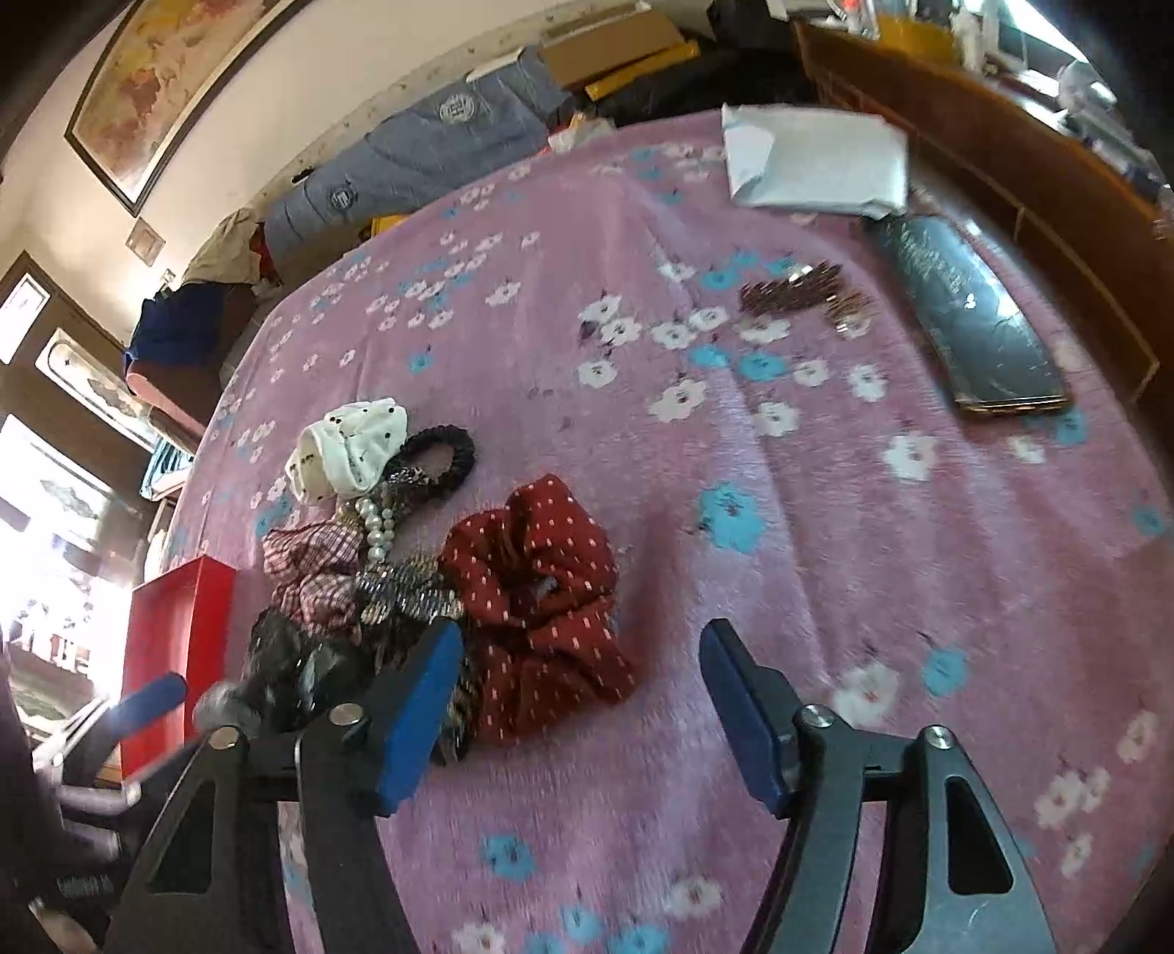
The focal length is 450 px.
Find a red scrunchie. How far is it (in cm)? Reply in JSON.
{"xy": [532, 568], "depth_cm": 16.8}
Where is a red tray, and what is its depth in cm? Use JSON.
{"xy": [202, 594], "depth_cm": 24.9}
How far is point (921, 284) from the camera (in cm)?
16.9
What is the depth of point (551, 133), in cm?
93.4
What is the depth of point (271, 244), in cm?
135.0
